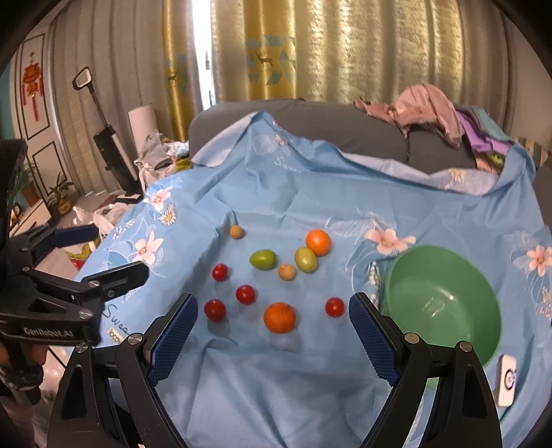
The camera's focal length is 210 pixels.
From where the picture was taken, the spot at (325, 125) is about 573 mm away.
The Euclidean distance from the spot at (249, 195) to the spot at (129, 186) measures 1205 mm.
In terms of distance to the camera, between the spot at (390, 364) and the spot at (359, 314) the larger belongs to the spot at (359, 314).
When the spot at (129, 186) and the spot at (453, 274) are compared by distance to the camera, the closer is the spot at (453, 274).
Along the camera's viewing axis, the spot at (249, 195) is 510 mm out.
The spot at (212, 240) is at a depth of 366 mm.
